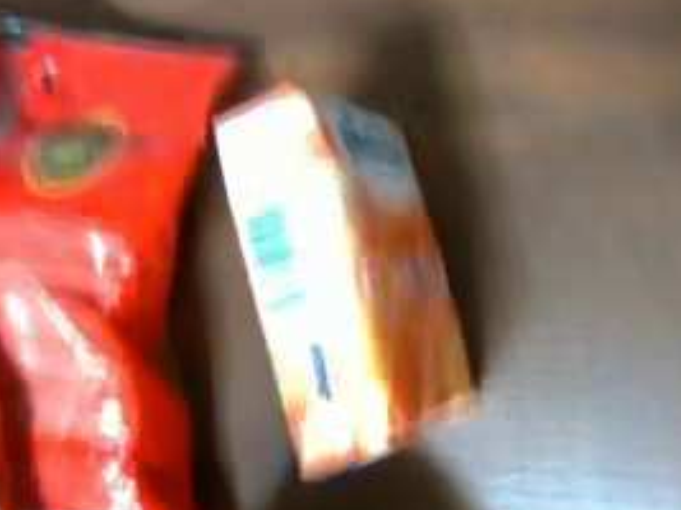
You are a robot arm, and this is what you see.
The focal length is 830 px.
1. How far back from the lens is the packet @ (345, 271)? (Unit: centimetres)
Maybe 16.4 cm.
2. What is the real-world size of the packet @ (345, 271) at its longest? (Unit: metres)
Roughly 0.074 m at its longest.
